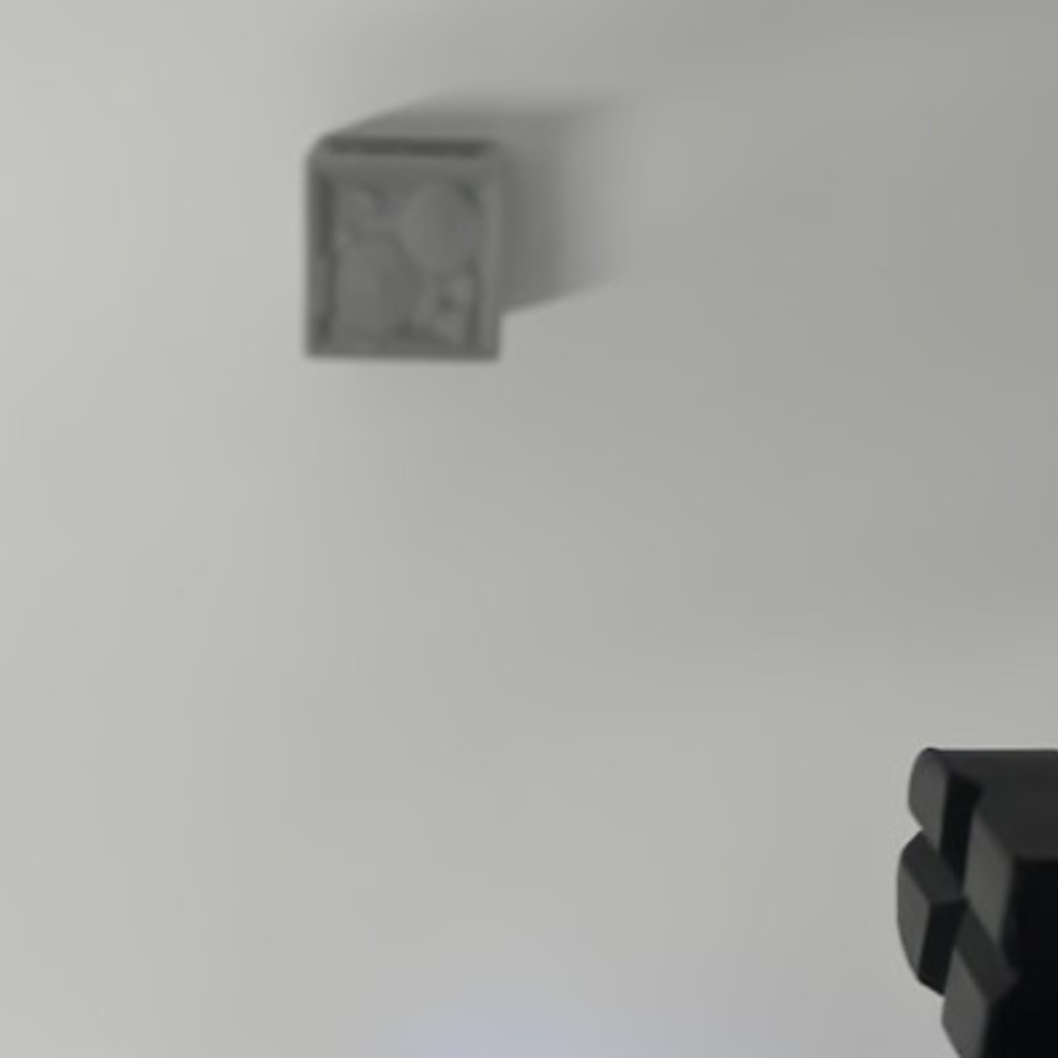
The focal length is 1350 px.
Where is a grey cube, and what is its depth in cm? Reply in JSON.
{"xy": [404, 209], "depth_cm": 35.6}
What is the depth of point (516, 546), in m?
0.44
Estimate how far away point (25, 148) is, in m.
0.40
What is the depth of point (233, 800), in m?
0.46
